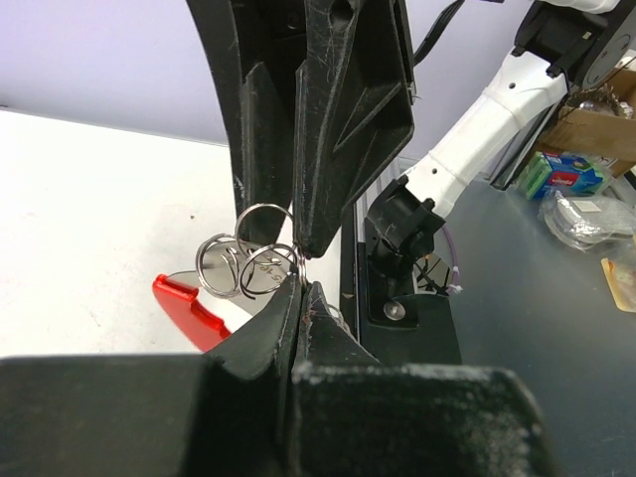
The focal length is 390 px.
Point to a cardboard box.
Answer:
(596, 123)

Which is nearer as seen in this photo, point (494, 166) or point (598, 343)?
point (598, 343)

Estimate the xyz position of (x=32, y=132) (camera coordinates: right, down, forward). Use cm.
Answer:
(-49.3, -19.1, 67.0)

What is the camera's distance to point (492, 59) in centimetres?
64.9

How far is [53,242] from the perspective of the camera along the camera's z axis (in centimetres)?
52.8

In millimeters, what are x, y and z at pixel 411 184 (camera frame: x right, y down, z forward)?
(116, -71, 471)

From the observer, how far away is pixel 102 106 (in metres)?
0.742

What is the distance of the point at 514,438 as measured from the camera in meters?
0.030

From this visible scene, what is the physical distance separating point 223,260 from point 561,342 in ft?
1.903

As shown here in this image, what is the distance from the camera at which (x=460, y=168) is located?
0.442 m

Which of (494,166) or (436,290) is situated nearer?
(436,290)

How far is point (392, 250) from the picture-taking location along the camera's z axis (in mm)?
529

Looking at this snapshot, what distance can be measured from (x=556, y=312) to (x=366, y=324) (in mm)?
310

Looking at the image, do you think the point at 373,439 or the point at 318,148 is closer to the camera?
the point at 373,439

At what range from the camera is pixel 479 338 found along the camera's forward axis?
21.24 inches

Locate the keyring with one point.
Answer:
[239, 264]

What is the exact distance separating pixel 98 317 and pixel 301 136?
0.441m

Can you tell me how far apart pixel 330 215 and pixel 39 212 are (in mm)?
582

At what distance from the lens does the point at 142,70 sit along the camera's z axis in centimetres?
68.4
